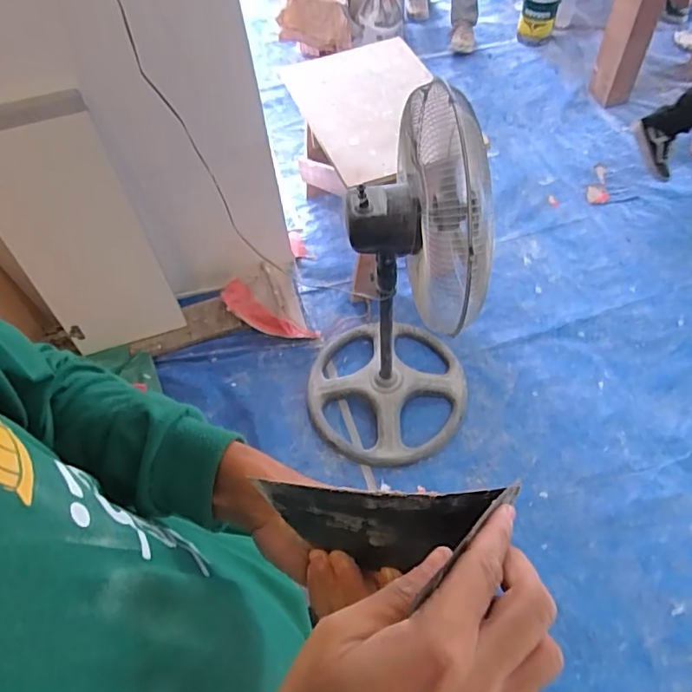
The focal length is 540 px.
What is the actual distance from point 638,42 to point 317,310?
4.958 feet

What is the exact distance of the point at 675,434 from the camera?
1411 mm

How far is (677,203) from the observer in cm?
178.5

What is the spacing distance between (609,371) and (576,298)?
0.26 metres

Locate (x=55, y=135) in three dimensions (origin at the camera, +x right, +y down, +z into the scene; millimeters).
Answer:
(-633, -459, 1171)

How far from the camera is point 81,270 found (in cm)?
144.5

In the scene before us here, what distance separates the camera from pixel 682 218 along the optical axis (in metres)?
1.75

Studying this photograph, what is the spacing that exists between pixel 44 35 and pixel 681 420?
68.05 inches

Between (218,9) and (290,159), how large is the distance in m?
1.00

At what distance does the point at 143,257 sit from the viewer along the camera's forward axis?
1497 millimetres

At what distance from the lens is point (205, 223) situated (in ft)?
5.02

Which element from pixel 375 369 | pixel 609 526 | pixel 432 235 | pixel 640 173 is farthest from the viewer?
pixel 640 173

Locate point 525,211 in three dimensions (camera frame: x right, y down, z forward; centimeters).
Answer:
(62.4, -47.0, 186.9)

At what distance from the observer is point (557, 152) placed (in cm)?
199.1

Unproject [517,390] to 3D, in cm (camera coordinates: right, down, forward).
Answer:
(49.7, 13.0, 155.8)

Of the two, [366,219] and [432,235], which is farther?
[432,235]

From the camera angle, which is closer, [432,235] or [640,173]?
[432,235]

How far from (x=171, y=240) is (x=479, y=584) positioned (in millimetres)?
1519

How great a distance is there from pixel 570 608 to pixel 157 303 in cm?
134.5

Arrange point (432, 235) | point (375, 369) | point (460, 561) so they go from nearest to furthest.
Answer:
point (460, 561)
point (432, 235)
point (375, 369)

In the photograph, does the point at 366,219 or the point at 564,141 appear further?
the point at 564,141

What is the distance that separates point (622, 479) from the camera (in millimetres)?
1379

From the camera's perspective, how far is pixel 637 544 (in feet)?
4.25
